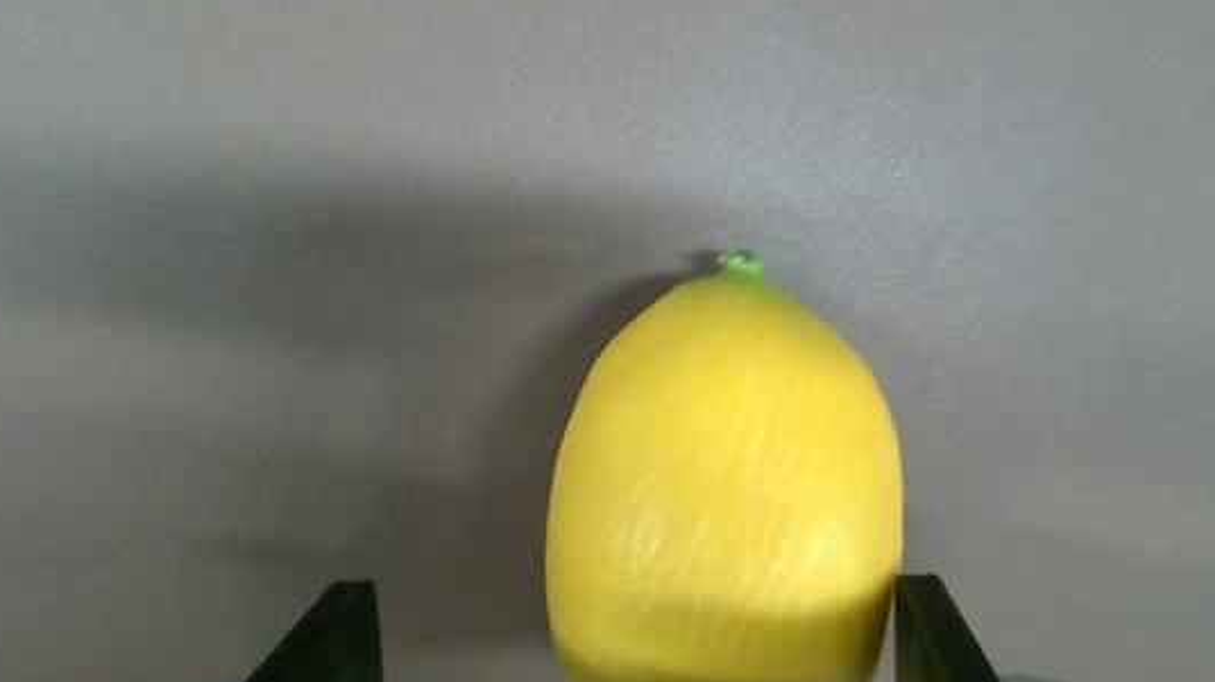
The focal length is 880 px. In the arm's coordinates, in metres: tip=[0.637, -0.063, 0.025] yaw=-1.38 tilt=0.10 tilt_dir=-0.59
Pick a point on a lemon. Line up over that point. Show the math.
Lemon: pixel (724, 529)
Spot straight below the gripper: (638, 590)
Error right in the image ≈ 0.013 m
Error up in the image ≈ 0.021 m
Image right, in the arm's axes = (cos(yaw), sin(yaw)) = (cos(-1.38), sin(-1.38)) = (0.190, -0.982)
Image up, in the arm's axes = (-sin(yaw), cos(yaw)) = (0.982, 0.190)
Move = error right × image right + error up × image up = 0.013 × (0.190, -0.982) + 0.021 × (0.982, 0.190) = (0.023, -0.009) m
Goal = tip + move = (0.637, -0.063) + (0.023, -0.009) = (0.660, -0.072) m
Distance to move = √(0.023² + (-0.009)²) = 0.025 m
Lined up before the move (within 0.02 m)? 0.025 ≥ 0.02, so no
